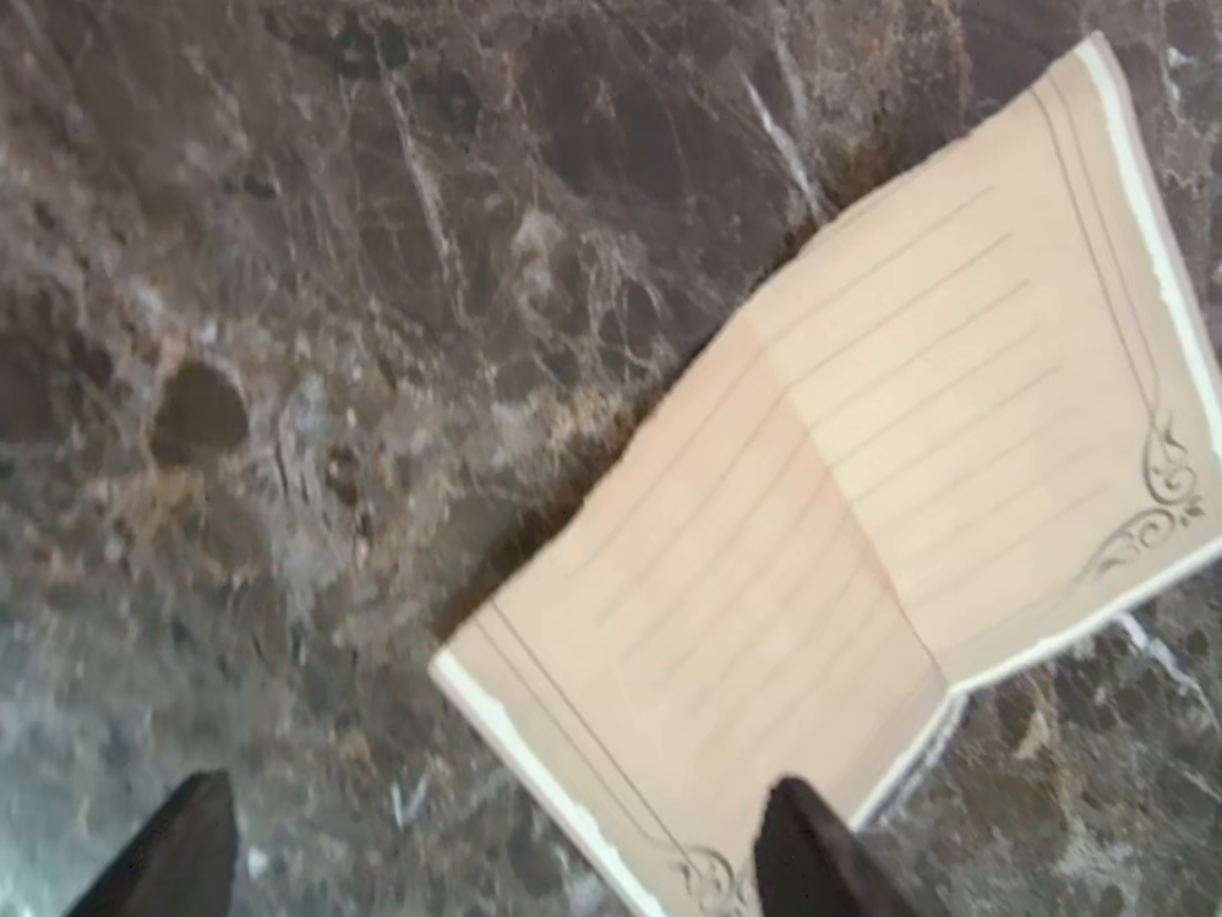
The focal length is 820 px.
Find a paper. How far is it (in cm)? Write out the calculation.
Position in the image: (873, 513)
Edges: (541, 806), (1182, 257)
Span in the image = √((1182 - 541)² + (806 - 257)²) = 844 px
Actual span ≈ 18.1 cm
Depth = focal length · actual span / span in the image = 820 · 18.1 / 844 = 17.6 cm
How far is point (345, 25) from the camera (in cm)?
13.7
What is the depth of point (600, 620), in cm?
16.7
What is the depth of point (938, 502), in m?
0.197
